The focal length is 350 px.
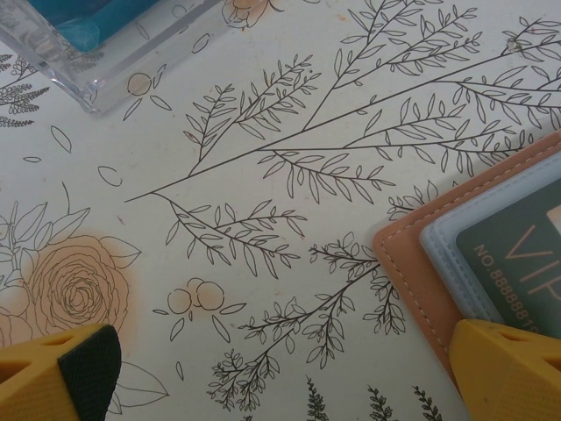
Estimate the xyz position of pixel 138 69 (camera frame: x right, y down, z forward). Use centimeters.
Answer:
(-4.8, -4.9, 12.0)

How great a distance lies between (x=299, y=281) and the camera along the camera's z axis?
10.6 centimetres

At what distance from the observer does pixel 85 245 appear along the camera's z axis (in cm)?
11.9

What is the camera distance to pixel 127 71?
0.393 feet

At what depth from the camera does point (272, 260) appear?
10.8cm

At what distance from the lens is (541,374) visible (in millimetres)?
63

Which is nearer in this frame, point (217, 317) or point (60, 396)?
point (60, 396)

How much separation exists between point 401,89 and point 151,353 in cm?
11.6

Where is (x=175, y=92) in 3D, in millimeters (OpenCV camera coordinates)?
(-35, -41, 118)

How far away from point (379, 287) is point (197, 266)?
0.187 feet

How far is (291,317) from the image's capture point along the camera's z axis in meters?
0.105

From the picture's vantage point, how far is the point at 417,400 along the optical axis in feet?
0.320

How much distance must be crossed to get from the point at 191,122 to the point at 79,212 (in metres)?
0.051

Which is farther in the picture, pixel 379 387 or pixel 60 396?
pixel 379 387

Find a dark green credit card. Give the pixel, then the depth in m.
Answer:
(517,263), 0.087 m

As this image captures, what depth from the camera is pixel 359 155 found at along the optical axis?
10.6cm

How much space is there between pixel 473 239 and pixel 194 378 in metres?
0.092
